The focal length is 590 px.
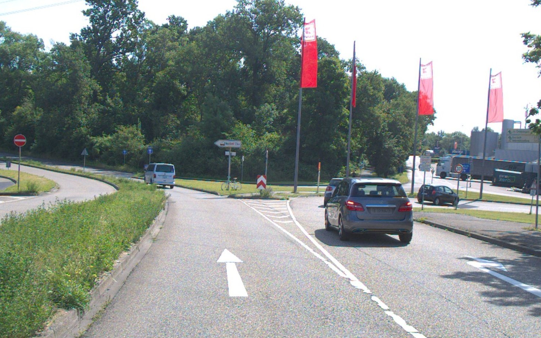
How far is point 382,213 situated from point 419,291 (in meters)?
5.50

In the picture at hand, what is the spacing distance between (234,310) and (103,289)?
1839 millimetres

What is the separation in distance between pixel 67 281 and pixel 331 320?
287cm

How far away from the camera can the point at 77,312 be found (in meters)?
5.79

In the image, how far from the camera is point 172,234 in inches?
585

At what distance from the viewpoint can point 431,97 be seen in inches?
2035

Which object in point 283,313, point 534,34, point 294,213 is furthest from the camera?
point 294,213

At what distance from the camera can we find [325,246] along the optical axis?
43.4ft

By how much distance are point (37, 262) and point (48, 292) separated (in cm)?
178

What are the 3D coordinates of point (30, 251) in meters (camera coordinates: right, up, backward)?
(-3.08, -1.01, -7.41)

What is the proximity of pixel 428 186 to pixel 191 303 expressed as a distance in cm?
4190

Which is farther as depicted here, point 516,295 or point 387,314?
point 516,295

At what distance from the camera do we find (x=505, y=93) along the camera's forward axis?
54.6m

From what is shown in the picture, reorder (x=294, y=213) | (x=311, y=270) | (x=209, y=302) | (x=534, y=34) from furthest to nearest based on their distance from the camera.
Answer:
(x=294, y=213), (x=534, y=34), (x=311, y=270), (x=209, y=302)

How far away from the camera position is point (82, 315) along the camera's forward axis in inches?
236

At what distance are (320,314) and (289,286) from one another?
1.56 meters

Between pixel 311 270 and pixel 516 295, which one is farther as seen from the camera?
pixel 311 270

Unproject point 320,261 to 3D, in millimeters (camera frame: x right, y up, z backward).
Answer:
(917, -1634, -10859)

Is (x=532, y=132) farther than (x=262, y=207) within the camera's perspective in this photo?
No

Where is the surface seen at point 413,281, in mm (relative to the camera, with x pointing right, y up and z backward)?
(2189, -1641, -9078)

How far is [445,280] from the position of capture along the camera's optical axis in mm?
9125

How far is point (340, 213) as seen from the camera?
13.7m

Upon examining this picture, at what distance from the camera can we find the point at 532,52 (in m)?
14.5
